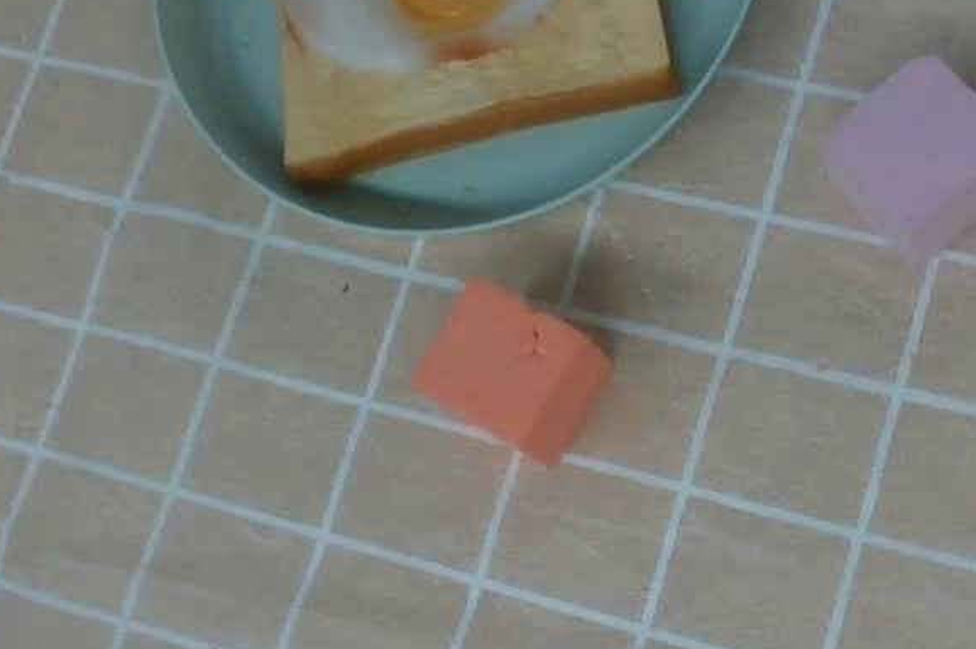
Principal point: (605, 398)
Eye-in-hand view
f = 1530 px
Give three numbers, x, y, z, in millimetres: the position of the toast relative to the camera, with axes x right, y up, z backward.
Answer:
(-6, 94, -428)
